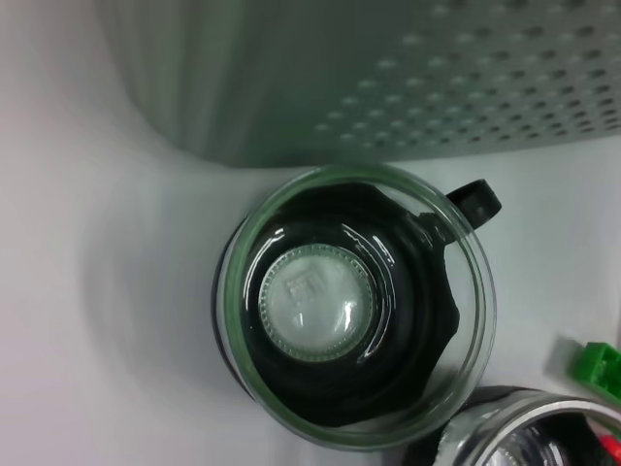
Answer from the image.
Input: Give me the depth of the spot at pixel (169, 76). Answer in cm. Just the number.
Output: 12.4
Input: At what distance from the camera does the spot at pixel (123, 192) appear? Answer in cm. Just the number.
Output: 18.9
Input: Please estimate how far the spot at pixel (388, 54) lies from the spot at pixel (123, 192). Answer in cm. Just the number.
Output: 11.1
